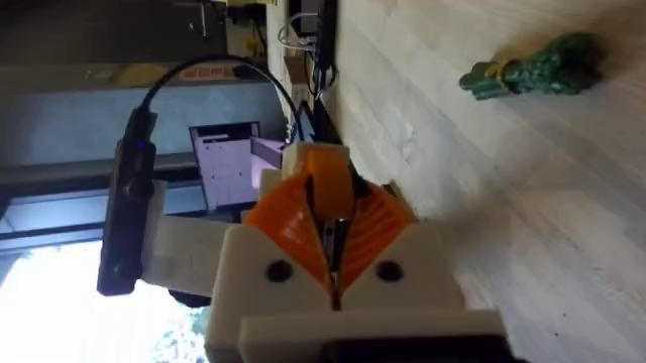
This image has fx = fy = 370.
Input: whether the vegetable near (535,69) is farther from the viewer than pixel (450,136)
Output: No.
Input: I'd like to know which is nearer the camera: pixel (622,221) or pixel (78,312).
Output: Pixel (622,221).
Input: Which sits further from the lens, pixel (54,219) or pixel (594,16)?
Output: Pixel (54,219).
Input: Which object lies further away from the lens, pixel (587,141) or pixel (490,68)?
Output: Pixel (490,68).
